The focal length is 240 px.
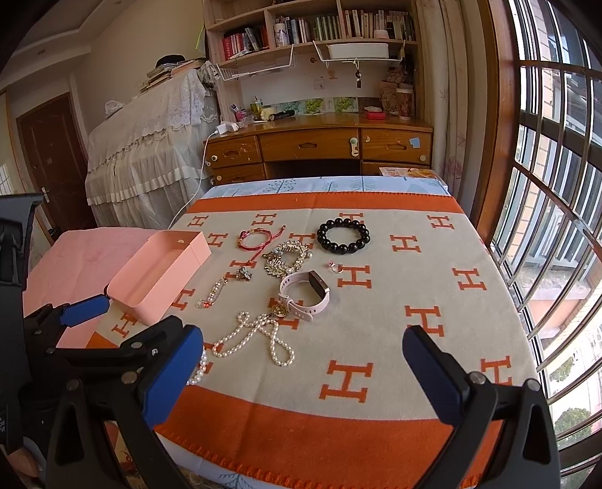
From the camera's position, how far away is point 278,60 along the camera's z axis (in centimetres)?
120.5

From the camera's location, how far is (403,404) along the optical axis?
173 mm

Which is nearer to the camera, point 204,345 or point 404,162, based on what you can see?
point 204,345

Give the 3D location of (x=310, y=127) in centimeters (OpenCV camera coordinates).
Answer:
(4.5, -54.2, 100.8)

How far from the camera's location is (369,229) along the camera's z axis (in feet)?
1.32

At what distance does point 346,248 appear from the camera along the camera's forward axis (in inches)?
13.95

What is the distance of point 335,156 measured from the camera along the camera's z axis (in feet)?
3.48

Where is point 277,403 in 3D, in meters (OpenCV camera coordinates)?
(-0.023, 0.155, 0.195)

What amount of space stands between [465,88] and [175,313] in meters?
1.17

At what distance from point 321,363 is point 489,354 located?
19.9 cm

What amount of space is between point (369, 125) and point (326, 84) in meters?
0.64

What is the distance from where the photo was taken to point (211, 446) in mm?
156

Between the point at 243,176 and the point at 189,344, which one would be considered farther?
the point at 243,176

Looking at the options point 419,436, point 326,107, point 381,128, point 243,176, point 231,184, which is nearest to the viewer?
point 419,436

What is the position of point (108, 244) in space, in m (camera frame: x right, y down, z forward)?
(-0.868, -0.016, 0.809)

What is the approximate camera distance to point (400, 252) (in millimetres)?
345

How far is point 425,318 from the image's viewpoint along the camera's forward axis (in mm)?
245

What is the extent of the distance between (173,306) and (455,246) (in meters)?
0.46

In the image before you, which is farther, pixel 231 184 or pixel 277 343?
pixel 231 184

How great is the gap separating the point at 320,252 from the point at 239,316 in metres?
0.16

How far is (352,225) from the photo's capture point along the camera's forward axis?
408 millimetres

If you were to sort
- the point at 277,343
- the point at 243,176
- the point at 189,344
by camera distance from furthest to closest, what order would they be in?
the point at 243,176, the point at 277,343, the point at 189,344

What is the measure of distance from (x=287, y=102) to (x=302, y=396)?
5.426 feet
